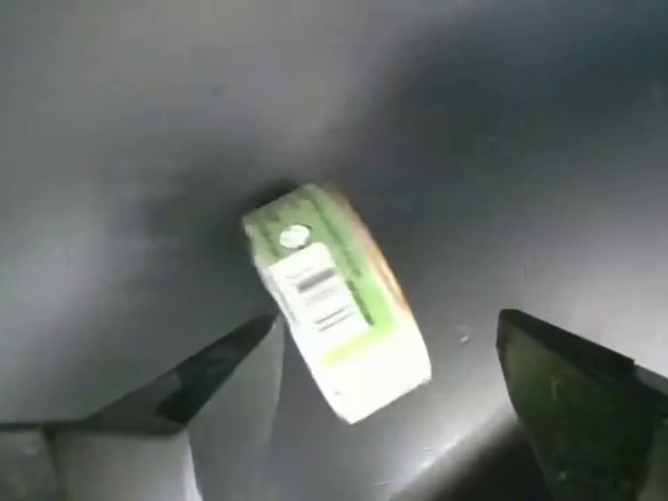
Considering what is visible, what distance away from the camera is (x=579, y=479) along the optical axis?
0.241 ft

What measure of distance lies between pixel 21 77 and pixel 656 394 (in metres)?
0.211

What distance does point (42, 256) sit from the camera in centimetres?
18.3

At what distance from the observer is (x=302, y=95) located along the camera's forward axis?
0.650ft

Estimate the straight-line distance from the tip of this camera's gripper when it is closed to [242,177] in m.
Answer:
0.116

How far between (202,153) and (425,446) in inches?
7.57

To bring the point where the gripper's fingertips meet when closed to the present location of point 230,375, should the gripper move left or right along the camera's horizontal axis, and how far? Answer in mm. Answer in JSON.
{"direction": "left", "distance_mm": 32}

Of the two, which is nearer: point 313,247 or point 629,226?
point 313,247

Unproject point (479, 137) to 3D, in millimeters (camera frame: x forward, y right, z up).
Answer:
(224, 73, 57)

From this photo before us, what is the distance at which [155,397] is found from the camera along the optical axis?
66mm

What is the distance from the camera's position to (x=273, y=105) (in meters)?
0.196

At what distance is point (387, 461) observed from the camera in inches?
9.66

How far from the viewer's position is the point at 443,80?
21.3cm

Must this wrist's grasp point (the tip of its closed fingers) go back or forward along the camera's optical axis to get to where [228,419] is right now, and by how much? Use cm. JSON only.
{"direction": "back", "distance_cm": 3.7}

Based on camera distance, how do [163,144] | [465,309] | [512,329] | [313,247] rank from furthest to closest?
[465,309]
[163,144]
[313,247]
[512,329]

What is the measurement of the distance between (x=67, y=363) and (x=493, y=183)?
0.214 m

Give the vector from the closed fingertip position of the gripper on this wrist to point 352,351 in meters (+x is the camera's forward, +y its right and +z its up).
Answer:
(0.015, -0.010, -0.008)

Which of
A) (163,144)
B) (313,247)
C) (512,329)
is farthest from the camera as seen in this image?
(163,144)

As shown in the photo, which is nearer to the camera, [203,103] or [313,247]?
[313,247]

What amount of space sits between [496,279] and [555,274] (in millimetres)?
40

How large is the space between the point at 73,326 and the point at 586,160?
265mm

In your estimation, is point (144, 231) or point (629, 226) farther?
point (629, 226)

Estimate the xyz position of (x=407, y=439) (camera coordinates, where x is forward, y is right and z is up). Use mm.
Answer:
(246, 40, -103)

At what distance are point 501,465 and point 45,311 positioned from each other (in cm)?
25.6

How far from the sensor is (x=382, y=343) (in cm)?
12.4

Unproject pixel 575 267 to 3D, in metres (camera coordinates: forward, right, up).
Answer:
(0.255, 0.140, -0.010)

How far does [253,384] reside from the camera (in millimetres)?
83
